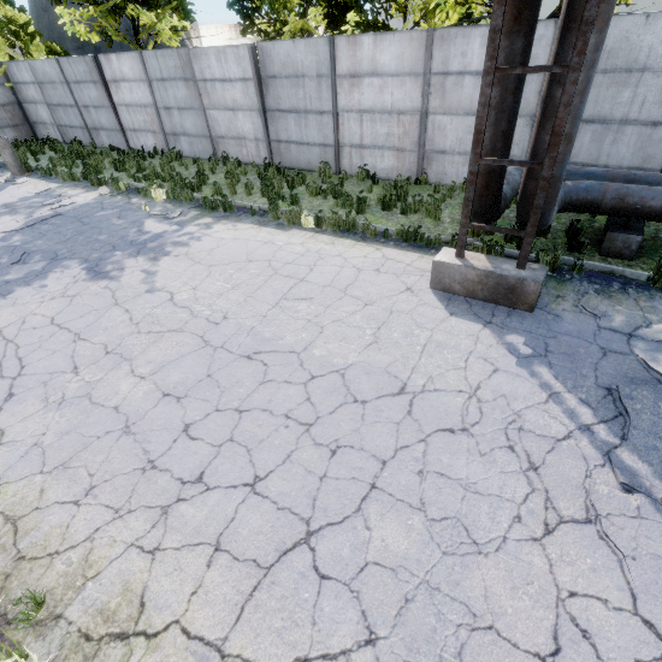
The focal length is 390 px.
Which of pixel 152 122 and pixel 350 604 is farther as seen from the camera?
pixel 152 122

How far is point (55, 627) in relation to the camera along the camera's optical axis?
10.5ft

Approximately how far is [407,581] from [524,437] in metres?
2.15

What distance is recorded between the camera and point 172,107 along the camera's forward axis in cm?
1568

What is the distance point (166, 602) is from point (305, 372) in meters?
3.04

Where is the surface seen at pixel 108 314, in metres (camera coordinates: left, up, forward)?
(4.09, 0.30, 7.09)

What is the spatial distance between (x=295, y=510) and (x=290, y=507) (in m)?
0.07

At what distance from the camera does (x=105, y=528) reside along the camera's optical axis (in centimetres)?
386

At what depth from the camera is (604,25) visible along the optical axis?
15.7 feet

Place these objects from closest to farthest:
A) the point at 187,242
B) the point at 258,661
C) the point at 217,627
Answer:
1. the point at 258,661
2. the point at 217,627
3. the point at 187,242

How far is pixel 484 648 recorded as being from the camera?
2.93 m

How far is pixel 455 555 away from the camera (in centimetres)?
347

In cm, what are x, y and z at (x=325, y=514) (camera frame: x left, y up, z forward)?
(5, -185, 384)

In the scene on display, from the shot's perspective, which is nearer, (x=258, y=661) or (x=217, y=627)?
(x=258, y=661)

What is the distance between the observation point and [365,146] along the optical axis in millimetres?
12253

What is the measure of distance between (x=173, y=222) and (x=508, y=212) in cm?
885

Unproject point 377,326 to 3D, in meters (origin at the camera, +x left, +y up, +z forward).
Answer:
(-0.76, 0.07, 6.30)

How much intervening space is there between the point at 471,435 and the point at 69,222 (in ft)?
40.1

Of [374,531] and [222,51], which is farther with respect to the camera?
[222,51]

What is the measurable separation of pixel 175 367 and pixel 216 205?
6877 millimetres

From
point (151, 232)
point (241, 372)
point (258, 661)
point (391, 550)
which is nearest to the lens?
point (258, 661)

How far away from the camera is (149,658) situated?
118 inches

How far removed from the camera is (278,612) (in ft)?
10.5
